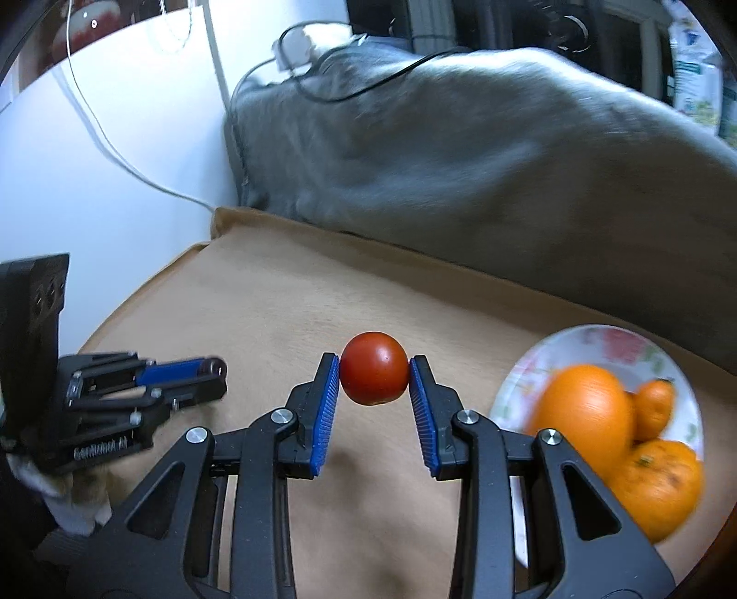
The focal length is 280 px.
- Need the closer of the point at x=538, y=386 and the point at x=234, y=223 to the camera.
- Closer: the point at x=538, y=386
- Need the closer of the point at x=172, y=314 and the point at x=304, y=530 to the camera.
- Closer: the point at x=304, y=530
- Need the closer of the point at x=213, y=83 and the point at x=346, y=456 to the camera.
- Closer: the point at x=346, y=456
- Give an estimate of the distance between the point at x=172, y=314 and the point at x=346, y=456. Report lengths in centimetres.
- Straight line: 26.5 cm.
- camera to the point at x=589, y=407 distance pls
Report lengths in centimetres.
- It's about 9.6 cm away.
- How far do you reckon the point at x=234, y=223 is from the point at x=304, y=530? Report lengths in centimetres.
- I'd say 39.6 cm.
